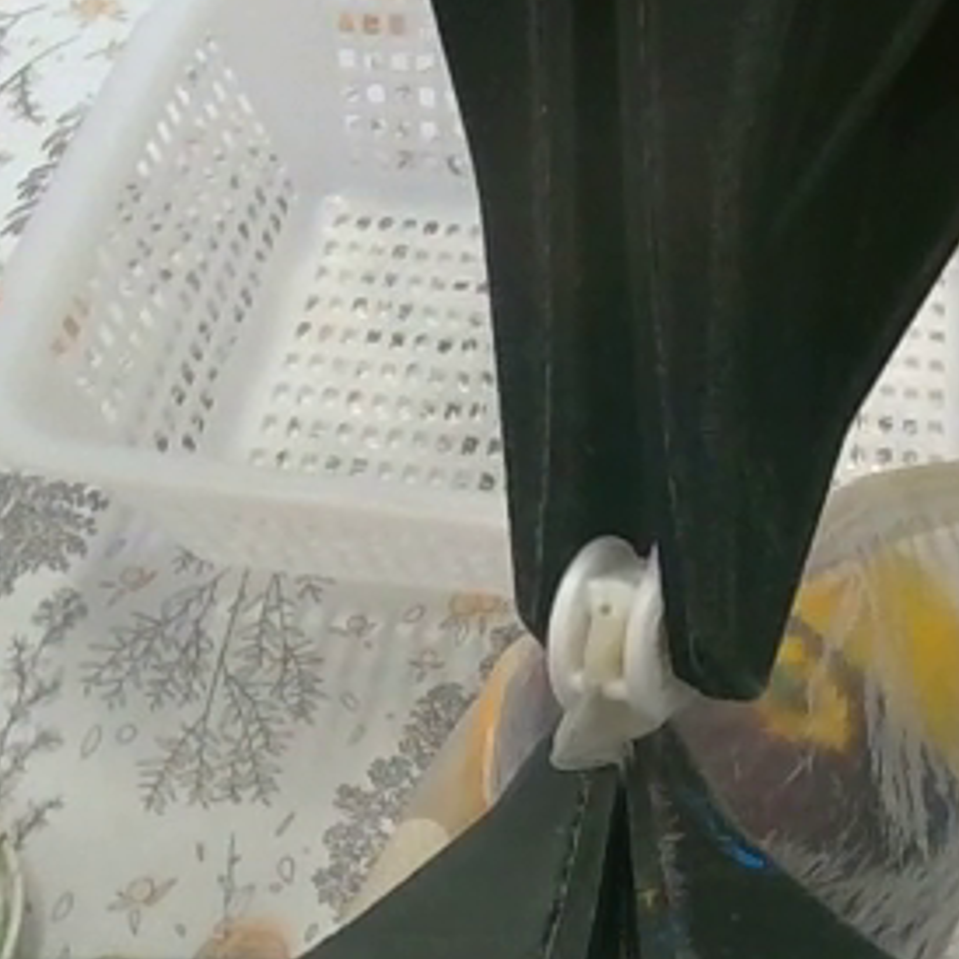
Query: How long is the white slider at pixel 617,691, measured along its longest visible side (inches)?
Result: 0.7 inches
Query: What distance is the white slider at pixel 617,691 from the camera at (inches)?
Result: 4.5 inches
